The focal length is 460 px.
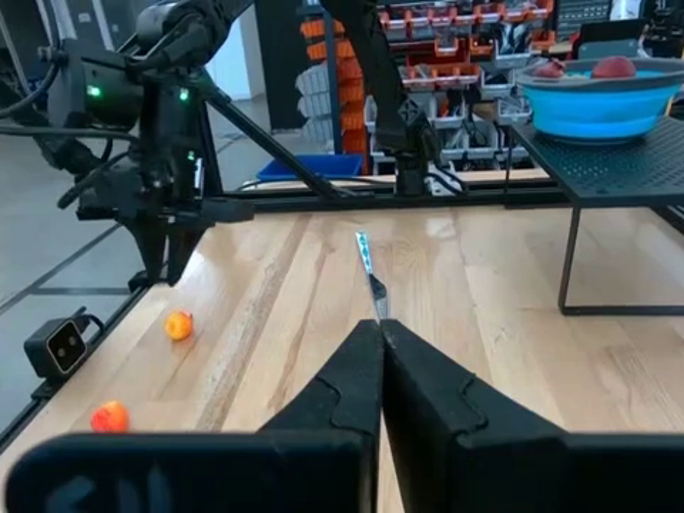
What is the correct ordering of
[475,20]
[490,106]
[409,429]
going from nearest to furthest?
1. [409,429]
2. [475,20]
3. [490,106]

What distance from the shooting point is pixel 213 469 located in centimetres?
3.4

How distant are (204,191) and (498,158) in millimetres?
1796

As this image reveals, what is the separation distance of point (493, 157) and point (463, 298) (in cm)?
189.2

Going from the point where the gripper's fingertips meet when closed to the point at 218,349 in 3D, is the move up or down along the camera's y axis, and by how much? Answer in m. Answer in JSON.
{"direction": "down", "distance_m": 0.081}

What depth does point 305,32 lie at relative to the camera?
2.53 metres

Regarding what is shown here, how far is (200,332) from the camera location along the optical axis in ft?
1.69

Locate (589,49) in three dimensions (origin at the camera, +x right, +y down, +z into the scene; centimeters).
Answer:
(106.8, -89.6, 198.7)

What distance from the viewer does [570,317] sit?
0.49 meters

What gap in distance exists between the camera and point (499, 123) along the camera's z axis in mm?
2216

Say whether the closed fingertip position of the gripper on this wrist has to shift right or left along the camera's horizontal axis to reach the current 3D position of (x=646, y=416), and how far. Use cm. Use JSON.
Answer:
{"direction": "right", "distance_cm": 23.5}

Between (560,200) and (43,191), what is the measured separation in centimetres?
426.7

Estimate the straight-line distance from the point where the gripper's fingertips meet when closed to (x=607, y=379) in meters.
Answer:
0.39

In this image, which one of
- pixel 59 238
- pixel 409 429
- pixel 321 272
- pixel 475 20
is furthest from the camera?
pixel 59 238

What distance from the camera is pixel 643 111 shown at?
1.742ft

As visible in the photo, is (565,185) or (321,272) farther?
(321,272)

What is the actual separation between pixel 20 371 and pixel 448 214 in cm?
182.9

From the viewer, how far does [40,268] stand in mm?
2553

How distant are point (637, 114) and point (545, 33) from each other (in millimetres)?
1849

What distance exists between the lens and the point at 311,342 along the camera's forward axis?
0.49 m

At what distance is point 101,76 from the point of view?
15.44 inches

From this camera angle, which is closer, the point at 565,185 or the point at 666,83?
the point at 565,185

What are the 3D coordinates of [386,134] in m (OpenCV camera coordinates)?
(0.072, -0.196, 0.741)

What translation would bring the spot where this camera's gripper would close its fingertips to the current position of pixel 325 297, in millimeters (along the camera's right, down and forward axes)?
(-28, 31, 454)

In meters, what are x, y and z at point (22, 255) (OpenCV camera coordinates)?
(-1.952, -0.004, 2.725)

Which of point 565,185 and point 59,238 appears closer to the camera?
point 565,185

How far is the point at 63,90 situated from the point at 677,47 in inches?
110.79
